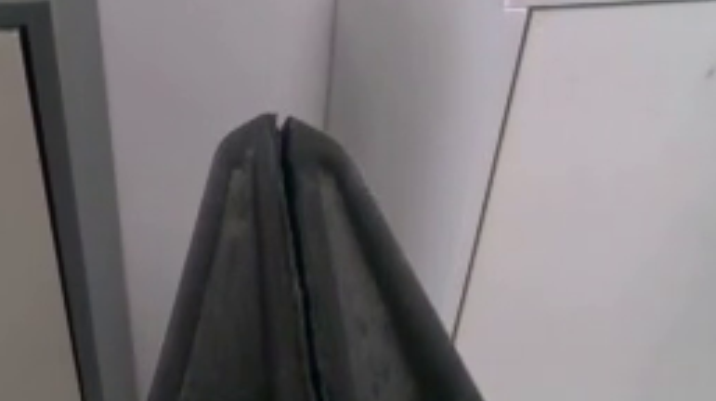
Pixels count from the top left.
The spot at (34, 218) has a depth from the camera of 368 mm.
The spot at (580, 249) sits 445 mm from the camera.
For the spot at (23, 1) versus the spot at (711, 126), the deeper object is the spot at (711, 126).
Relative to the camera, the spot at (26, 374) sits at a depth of 430 mm.
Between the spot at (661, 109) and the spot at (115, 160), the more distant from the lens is the spot at (115, 160).
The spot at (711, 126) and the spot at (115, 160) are 434 mm apart.
